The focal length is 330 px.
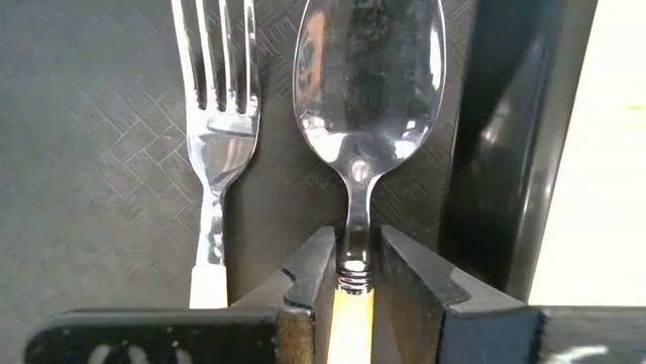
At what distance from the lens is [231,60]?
10.1cm

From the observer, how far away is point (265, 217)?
4.39 inches

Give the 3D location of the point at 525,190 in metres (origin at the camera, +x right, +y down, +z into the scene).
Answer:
(0.050, 0.002, 0.083)

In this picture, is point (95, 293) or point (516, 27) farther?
point (95, 293)

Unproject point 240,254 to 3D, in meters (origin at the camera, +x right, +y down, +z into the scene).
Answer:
(-0.031, 0.025, 0.115)

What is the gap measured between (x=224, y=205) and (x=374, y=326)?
0.215 ft

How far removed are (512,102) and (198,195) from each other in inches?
3.93

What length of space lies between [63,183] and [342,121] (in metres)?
0.104

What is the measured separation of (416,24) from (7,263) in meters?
0.168

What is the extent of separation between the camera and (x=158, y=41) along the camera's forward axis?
10.4 centimetres

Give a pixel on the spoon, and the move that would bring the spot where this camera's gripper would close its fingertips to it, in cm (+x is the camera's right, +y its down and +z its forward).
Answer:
(368, 92), offset (0.0, -4.3, -2.2)

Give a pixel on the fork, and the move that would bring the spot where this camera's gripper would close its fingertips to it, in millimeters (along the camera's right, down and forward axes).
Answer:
(217,112), offset (-46, -41, -5)

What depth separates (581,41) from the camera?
0.075 meters

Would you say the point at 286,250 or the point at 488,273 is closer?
the point at 488,273

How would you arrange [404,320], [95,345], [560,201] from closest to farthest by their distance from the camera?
[95,345] < [404,320] < [560,201]

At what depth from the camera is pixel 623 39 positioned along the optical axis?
9.4 cm

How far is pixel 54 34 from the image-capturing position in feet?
0.350

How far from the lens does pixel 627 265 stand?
108 millimetres

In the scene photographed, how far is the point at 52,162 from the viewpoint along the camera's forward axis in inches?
4.54
